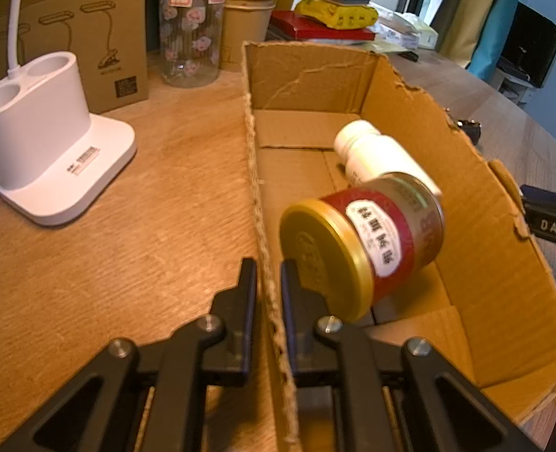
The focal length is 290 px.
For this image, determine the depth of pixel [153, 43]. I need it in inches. 11.4 in
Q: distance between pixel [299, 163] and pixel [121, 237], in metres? 0.129 m
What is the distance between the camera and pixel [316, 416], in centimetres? 10.6 cm
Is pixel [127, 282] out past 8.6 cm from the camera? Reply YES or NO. YES
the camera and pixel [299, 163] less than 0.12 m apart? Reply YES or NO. NO
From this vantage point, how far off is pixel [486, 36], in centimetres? 70.3 cm
